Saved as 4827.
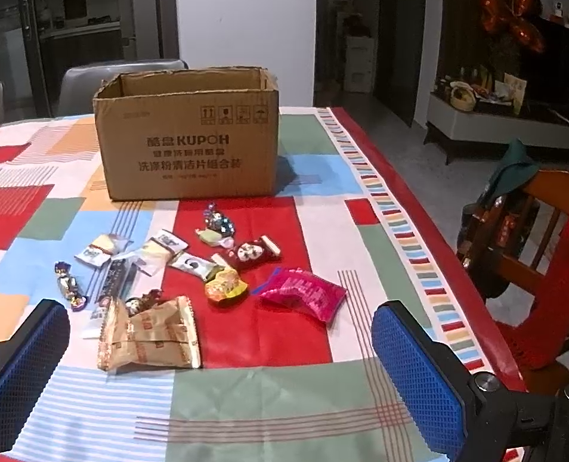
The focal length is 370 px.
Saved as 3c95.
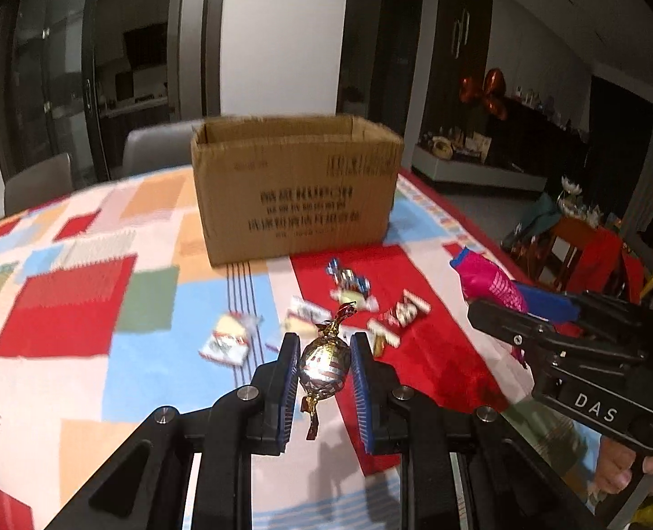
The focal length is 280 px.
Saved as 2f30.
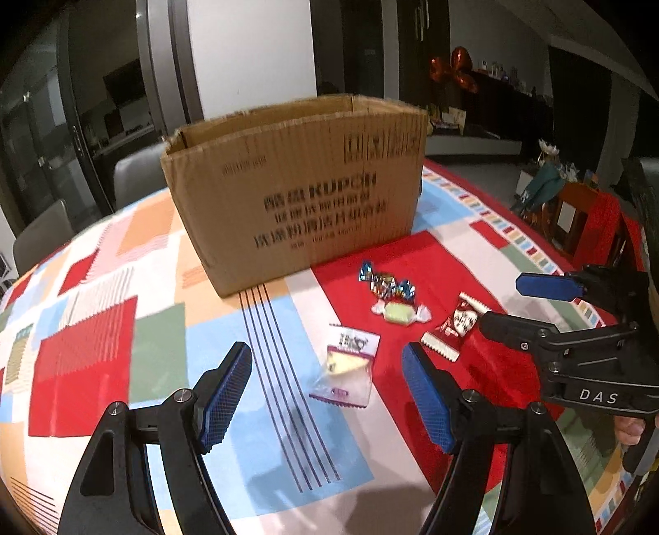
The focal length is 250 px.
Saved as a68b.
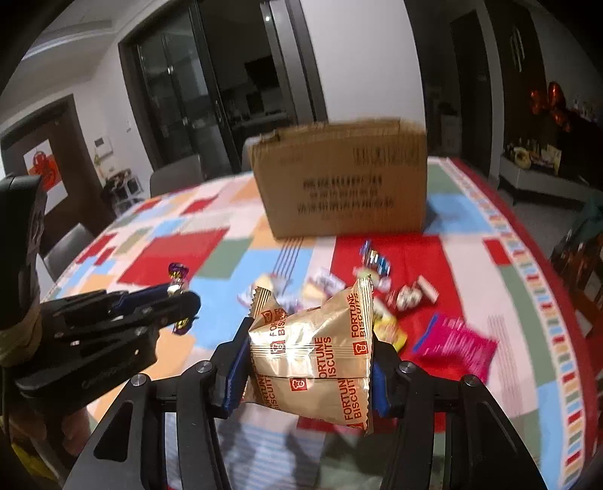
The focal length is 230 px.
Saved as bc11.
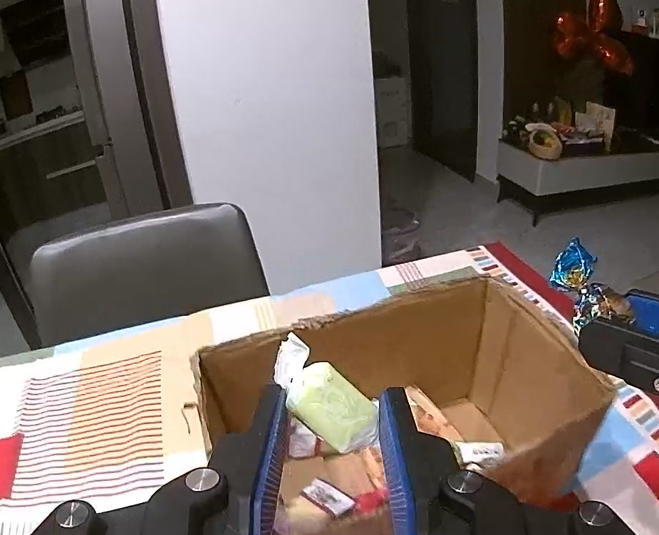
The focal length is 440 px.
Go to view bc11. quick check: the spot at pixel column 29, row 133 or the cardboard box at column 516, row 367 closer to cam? the cardboard box at column 516, row 367
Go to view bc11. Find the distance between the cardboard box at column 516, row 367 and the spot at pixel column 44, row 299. ~0.64 m
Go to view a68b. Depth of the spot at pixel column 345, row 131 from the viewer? ~0.36 m
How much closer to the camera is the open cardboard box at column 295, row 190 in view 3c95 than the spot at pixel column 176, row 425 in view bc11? 0.12 m
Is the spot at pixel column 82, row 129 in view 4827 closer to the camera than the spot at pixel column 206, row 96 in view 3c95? yes
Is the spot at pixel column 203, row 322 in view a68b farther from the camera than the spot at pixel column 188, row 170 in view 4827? no
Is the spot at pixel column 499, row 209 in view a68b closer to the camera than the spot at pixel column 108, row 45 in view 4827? yes
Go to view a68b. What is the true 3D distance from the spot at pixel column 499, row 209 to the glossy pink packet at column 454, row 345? ~0.34 m
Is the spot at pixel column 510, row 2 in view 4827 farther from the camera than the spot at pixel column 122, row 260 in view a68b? yes
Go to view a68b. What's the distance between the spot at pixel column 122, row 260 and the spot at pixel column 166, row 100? ~1.70 m
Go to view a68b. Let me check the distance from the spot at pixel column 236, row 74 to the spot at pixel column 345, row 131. ~3.71 m
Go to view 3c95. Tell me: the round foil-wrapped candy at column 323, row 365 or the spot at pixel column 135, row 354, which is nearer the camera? the round foil-wrapped candy at column 323, row 365
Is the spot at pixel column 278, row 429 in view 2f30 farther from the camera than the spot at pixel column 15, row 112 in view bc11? no
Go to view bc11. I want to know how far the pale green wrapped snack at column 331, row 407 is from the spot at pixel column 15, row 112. ~3.92 m
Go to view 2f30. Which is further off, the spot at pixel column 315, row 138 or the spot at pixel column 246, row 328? the spot at pixel column 246, row 328
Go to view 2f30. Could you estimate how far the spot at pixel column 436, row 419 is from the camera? ~0.07 m
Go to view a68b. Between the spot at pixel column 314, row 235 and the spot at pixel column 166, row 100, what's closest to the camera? the spot at pixel column 314, row 235
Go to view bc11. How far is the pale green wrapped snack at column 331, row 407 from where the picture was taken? ~0.11 m
